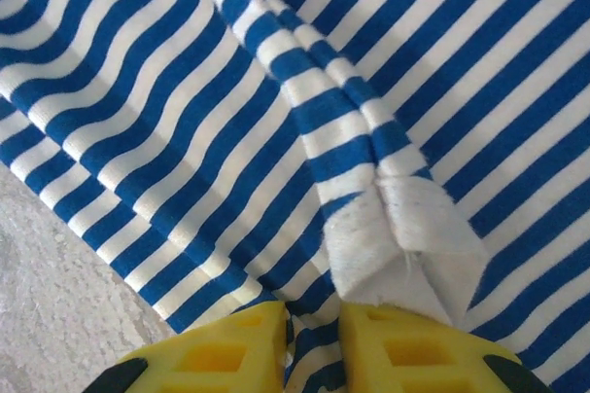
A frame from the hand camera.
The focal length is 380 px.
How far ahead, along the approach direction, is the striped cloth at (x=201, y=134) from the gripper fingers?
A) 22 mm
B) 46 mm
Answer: A)
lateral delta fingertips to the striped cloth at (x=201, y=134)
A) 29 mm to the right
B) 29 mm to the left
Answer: B)
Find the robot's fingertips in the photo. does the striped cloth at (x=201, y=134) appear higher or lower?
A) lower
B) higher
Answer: B)
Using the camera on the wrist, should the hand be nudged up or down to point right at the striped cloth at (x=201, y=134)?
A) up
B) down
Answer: A)
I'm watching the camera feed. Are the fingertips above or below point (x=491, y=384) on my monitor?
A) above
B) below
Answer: A)
